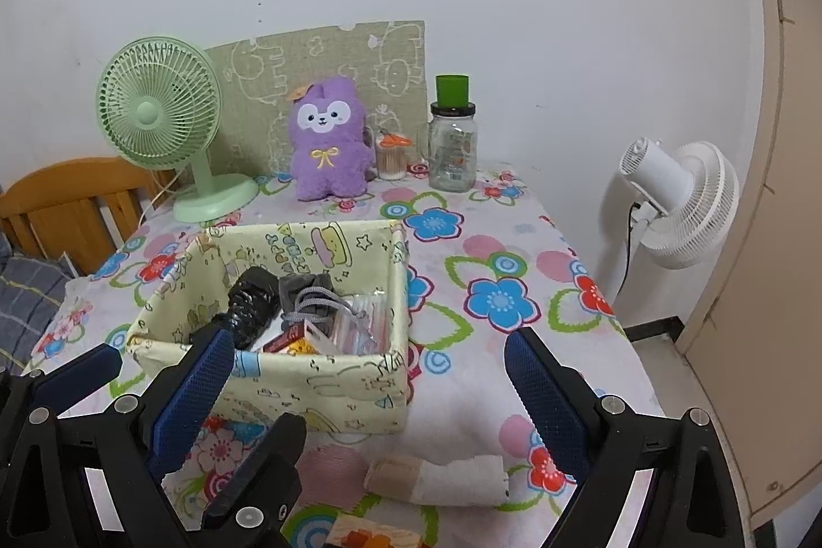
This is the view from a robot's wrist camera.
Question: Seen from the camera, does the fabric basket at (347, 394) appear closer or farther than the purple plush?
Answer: Closer.

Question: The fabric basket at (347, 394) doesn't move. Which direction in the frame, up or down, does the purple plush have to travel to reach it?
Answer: Down.

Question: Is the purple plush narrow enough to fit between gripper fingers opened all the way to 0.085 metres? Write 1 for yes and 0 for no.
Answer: 0

